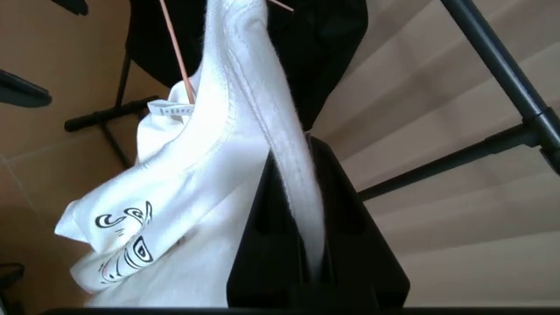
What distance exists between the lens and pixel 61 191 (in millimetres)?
974

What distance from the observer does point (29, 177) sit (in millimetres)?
935

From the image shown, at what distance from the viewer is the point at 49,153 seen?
0.993 m

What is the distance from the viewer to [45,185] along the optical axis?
0.952 meters

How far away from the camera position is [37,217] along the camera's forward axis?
2.983ft

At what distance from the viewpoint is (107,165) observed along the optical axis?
1093 millimetres

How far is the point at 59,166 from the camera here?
0.997m

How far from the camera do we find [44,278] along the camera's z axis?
865mm

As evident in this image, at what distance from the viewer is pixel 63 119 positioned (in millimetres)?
1059
